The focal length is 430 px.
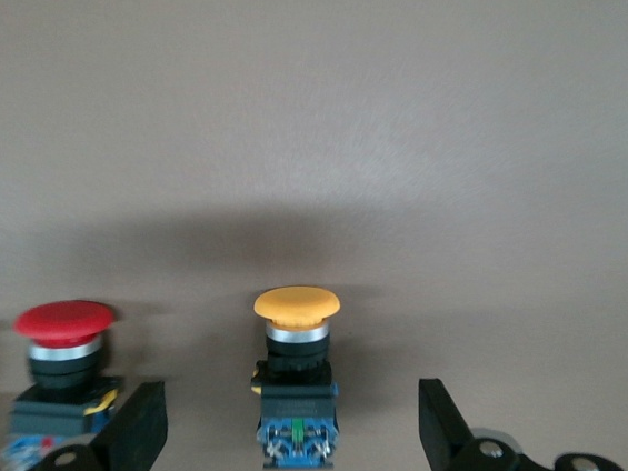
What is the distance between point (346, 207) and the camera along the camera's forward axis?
21.3 cm

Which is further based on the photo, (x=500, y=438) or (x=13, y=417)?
(x=500, y=438)

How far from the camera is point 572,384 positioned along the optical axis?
0.730ft

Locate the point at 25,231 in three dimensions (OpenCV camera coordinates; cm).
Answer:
(-14.1, -0.2, 21.1)

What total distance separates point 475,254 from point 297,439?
12.3cm

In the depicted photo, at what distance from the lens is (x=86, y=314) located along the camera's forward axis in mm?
201

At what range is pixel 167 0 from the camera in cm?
20.3

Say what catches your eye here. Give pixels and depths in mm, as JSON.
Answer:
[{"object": "red-capped button", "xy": [63, 351], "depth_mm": 191}]

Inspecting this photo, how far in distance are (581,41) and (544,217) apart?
0.089 m

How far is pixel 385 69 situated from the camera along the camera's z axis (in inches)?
8.18

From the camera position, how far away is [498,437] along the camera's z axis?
0.224m

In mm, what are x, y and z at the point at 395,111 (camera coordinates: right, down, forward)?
(40, -61, 210)

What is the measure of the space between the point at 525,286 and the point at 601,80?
110 mm

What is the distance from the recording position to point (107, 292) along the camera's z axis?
214 mm

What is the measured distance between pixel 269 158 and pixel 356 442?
0.501 feet

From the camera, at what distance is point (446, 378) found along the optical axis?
0.221m
